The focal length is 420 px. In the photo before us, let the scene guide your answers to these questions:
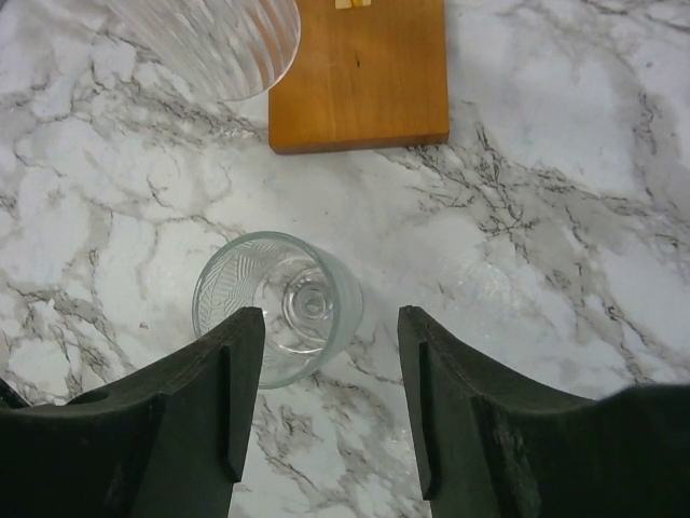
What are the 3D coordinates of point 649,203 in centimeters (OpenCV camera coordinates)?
(19.0, -3.6, 26.4)

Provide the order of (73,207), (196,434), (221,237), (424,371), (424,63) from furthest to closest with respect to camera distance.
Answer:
(73,207), (221,237), (424,63), (424,371), (196,434)

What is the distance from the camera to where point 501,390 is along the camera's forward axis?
75 mm

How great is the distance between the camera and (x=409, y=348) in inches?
5.30

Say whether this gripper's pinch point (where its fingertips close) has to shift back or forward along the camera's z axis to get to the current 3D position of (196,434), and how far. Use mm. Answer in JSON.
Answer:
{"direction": "back", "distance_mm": 64}

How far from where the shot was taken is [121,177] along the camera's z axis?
0.326 meters

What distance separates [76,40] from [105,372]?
269mm

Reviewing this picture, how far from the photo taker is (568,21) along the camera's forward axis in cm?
28.0

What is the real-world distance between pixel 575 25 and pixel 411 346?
271 millimetres

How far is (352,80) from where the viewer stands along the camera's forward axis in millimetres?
279

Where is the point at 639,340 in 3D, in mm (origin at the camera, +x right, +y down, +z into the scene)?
(181, 49, 259)

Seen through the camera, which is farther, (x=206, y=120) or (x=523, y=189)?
(x=206, y=120)

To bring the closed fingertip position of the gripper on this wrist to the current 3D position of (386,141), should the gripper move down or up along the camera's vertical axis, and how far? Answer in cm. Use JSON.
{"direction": "up", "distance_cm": 9.9}

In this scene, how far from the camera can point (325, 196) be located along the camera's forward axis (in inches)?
11.74

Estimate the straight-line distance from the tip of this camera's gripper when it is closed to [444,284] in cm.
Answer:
14.9

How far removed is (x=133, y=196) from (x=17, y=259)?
0.368 feet

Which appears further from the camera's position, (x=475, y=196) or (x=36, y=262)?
(x=36, y=262)

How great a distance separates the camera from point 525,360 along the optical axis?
26.9 cm

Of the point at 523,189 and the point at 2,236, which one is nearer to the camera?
the point at 523,189

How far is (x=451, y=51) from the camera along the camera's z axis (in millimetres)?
291

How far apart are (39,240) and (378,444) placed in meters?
0.305

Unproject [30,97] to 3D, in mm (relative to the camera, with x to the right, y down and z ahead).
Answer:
(-262, -135, 345)

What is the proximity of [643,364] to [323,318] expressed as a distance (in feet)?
0.663

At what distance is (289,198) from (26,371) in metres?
0.249

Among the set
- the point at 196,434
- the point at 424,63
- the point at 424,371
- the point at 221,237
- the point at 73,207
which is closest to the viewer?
the point at 196,434

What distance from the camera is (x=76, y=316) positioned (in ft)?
1.062

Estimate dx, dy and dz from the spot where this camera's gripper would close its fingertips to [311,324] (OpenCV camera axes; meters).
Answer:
(-0.019, 0.024, 0.143)
